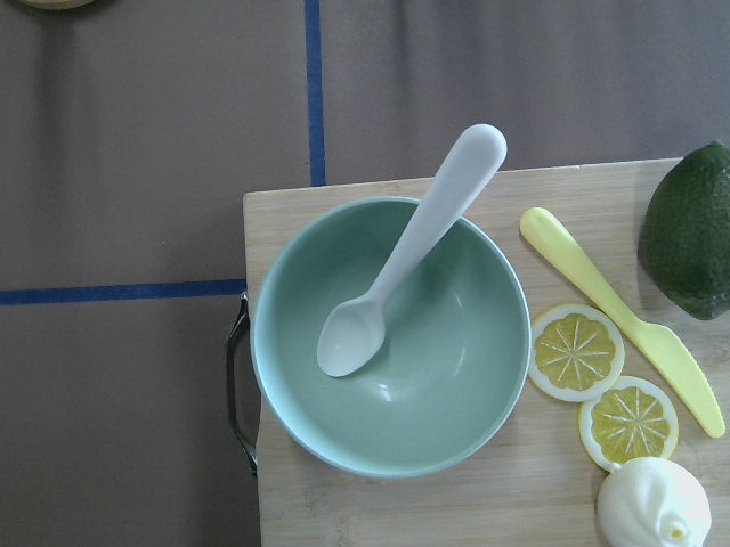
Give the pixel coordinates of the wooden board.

(457, 501)

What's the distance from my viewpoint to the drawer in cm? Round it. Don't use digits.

no drawer in view

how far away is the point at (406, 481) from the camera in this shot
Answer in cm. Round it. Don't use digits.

thirty-two centimetres

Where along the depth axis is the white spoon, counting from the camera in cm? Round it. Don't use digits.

twenty-six centimetres

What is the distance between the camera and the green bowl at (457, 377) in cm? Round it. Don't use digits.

twenty-nine centimetres

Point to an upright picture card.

not visible

